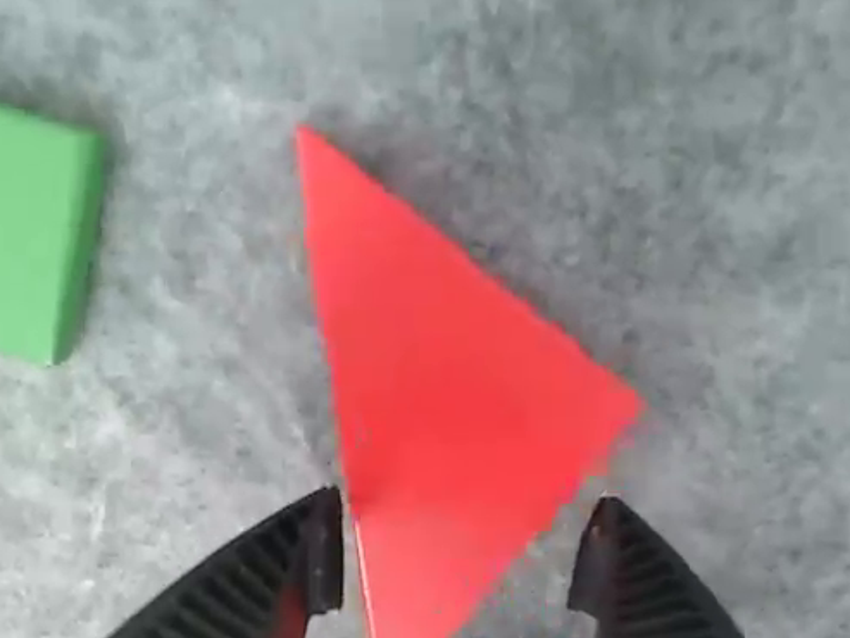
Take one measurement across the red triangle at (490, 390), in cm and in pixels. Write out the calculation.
Physical span ~ 4.3 cm
Edges: (337, 415), (606, 372)
Span in the image = sqrt((606 - 337)**2 + (415 - 372)**2) = 272 px
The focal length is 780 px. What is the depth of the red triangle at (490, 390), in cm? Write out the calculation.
Distance from the camera = focal length * physical span / span in the image = 780 * 4.3 / 272 = 12.3 cm
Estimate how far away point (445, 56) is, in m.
0.118
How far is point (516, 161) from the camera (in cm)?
12.2
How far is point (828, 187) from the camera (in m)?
0.122
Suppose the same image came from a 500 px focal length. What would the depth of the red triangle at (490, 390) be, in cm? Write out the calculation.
Distance from the camera = focal length * physical span / span in the image = 500 * 4.3 / 272 = 7.9 cm
